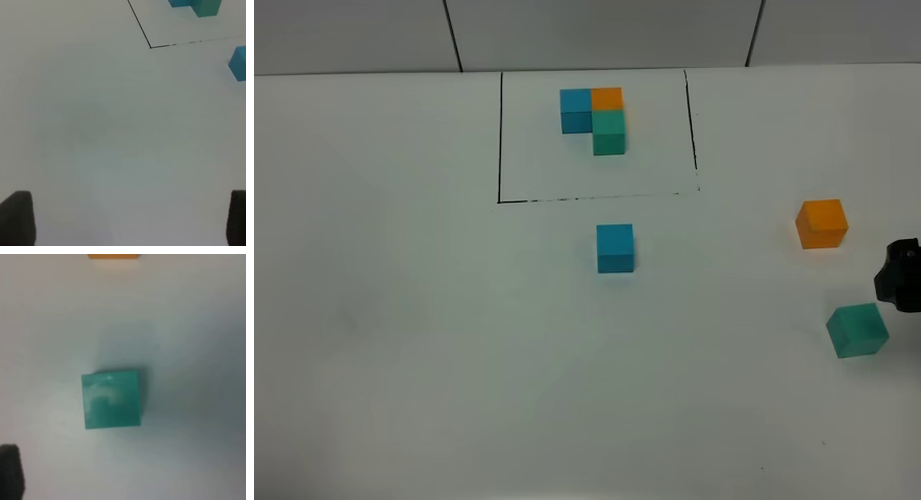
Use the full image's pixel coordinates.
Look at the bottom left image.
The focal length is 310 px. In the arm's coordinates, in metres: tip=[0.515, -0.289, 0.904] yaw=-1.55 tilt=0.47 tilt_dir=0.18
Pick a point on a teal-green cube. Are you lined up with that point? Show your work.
Teal-green cube: at (111, 400)
Going straight down, the gripper lands at: (145, 424)
Offset right in the picture ≈ -0.024 m
Offset up in the picture ≈ 0.020 m
Picture right, in the arm's axes = (cos(yaw), sin(yaw)) = (cos(-1.55), sin(-1.55)) = (0.021, -1.000)
Picture up, in the arm's axes = (-sin(yaw), cos(yaw)) = (1.000, 0.021)
Move = offset right * picture right + offset up * picture up = -0.024 * (0.021, -1.000) + 0.020 * (1.000, 0.021) = (0.019, 0.024) m
New position = tip + move = (0.515, -0.289) + (0.019, 0.024) = (0.534, -0.265) m
Distance to move = sqrt(0.019^2 + 0.024^2) = 0.031 m
Lined up (within 0.02 m)? 0.031 >= 0.02, so no
